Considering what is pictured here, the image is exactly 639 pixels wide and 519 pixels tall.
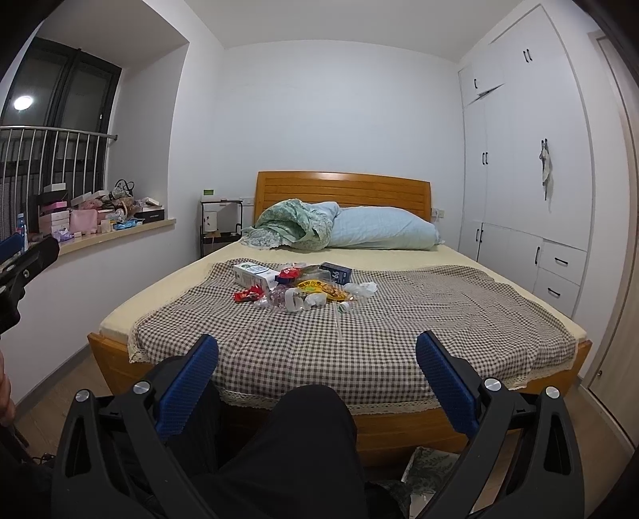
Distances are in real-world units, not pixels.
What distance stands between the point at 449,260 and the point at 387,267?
509mm

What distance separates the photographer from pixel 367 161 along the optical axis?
2.278 m

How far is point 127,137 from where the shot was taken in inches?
59.97

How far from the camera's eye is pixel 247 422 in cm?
45.9

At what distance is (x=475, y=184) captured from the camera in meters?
2.051

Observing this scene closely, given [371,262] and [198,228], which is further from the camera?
[198,228]

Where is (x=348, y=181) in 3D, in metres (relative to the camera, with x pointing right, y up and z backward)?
(0.297, 0.803, -2.277)

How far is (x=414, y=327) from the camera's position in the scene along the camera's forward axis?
634 mm

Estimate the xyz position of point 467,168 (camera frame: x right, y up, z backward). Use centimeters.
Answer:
(162.7, 104.1, -216.7)

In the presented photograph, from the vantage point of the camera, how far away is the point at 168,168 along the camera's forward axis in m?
1.615

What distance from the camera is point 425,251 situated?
1.715 meters

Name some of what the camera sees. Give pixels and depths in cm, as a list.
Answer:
- thin straw (338, 321): 64.3 cm
- pillow (383, 234): 168.4 cm
- white carton (256, 274): 80.3 cm
- red wrapper (249, 296): 75.0 cm
- checked cloth (419, 319): 70.1 cm
- dark blue box (336, 272): 100.4 cm

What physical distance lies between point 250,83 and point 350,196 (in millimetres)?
1707

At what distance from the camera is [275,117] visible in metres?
2.187

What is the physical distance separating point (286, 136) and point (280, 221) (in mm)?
1213

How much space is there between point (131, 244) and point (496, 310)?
79.86 inches

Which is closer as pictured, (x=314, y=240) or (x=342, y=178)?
(x=314, y=240)

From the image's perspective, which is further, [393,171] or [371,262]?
[393,171]
